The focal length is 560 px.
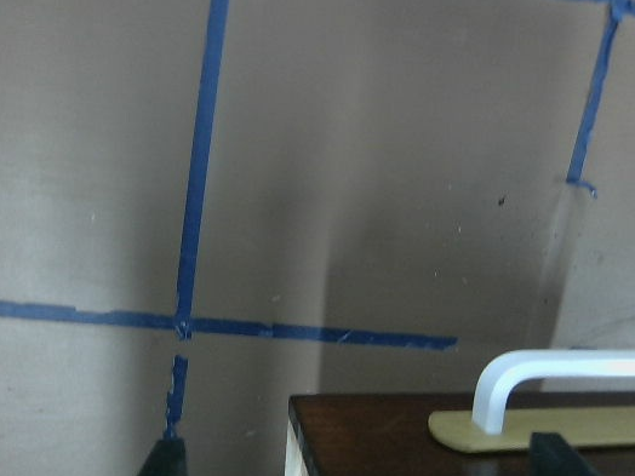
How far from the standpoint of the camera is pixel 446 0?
33.9 centimetres

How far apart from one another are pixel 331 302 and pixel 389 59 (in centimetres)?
15.3

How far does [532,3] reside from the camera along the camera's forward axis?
34.9cm

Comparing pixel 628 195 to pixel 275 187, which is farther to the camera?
pixel 628 195

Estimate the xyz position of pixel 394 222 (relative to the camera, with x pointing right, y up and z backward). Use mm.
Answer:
(49, 10, -360)

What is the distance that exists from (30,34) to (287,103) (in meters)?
0.142

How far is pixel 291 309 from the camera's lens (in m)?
0.357

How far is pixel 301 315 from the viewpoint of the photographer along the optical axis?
0.360 meters

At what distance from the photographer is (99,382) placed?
34.2 centimetres

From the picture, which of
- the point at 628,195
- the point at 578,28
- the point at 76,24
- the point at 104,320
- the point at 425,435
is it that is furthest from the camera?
the point at 628,195

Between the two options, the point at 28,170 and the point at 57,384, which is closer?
the point at 28,170

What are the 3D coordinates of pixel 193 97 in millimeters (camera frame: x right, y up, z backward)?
(-71, 80, -321)

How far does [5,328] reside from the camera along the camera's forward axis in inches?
12.80

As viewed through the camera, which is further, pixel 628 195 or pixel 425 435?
pixel 628 195

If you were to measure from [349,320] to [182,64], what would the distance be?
0.186 m

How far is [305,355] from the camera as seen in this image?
14.40 inches

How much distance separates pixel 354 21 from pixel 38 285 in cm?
24.0

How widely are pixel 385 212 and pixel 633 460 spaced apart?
19.0 centimetres

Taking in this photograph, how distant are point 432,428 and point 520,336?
197 millimetres

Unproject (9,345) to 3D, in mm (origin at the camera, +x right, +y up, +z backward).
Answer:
(-182, -64, -327)

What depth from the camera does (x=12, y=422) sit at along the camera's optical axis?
0.336 m

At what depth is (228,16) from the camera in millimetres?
316

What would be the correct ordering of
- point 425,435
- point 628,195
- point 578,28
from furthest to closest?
point 628,195 > point 578,28 > point 425,435
